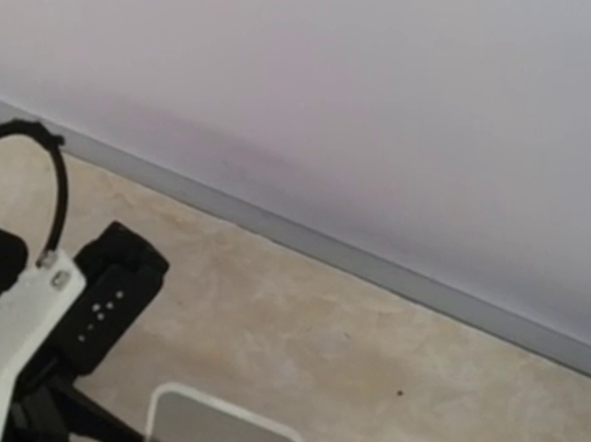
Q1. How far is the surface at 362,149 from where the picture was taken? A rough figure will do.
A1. 489 mm.

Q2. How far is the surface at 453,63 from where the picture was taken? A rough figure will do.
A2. 422 mm.

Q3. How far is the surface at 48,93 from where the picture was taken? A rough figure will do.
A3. 590 mm.

